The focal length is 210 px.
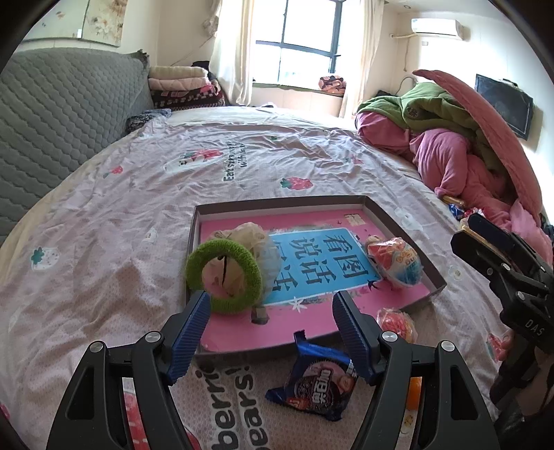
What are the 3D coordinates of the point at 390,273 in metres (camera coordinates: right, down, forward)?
(0.138, 0.043, 0.224)

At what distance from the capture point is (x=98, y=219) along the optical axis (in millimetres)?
283

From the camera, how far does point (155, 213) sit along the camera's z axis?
1.036 ft

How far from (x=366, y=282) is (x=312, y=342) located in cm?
12.1

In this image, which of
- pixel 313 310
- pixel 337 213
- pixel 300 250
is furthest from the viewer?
pixel 337 213

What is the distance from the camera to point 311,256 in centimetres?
27.7

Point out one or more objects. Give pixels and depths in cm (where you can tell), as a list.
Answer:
- grey quilted headboard (58, 114)
- shallow tray (357, 295)
- green knitted ring (223, 277)
- pale mesh puff (256, 242)
- printed bedsheet (114, 221): 27.9 cm
- blue biscuit packet (317, 380): 13.0 cm

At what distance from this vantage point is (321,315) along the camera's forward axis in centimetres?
21.0

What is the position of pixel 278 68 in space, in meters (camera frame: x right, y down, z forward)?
(0.070, -2.628, 2.568)

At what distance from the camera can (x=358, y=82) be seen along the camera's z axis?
2.155 metres

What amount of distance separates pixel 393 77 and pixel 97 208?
3727 mm

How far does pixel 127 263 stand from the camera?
220mm

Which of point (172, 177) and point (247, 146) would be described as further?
point (247, 146)

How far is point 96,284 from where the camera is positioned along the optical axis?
0.198 meters

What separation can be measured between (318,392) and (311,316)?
8.8 centimetres

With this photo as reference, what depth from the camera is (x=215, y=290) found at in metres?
0.212

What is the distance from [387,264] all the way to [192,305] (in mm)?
218

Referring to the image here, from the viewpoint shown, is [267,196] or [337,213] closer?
[337,213]
